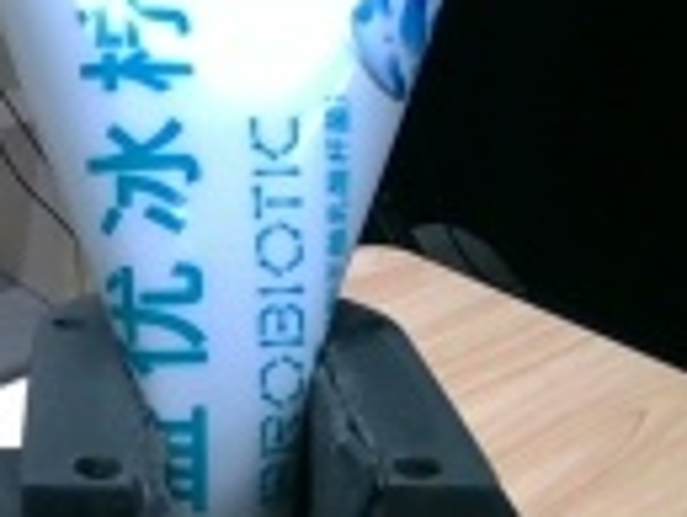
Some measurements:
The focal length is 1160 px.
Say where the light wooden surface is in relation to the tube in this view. The light wooden surface is to the right of the tube.
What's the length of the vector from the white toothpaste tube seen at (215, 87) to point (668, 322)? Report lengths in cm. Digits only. 96.8
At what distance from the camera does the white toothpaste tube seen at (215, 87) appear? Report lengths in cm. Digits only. 8.4
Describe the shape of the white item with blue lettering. A tube tapering towards the bottom
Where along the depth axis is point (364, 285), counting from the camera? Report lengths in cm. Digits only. 57.6
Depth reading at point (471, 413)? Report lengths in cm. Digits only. 48.3
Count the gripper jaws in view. There are two gripper jaws in view.
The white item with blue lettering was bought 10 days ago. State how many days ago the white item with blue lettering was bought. It was bought 10 days ago.
